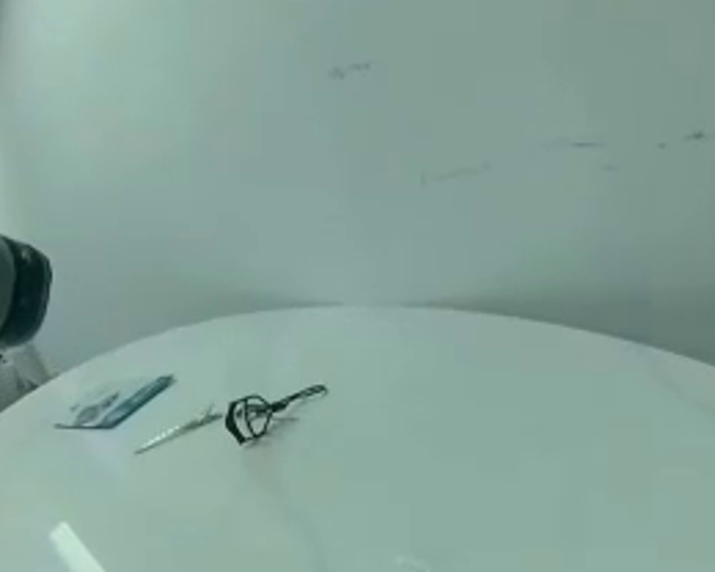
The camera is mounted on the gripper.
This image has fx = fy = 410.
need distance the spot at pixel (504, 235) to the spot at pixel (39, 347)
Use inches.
122.9 in
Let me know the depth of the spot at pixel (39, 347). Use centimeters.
252.1 cm
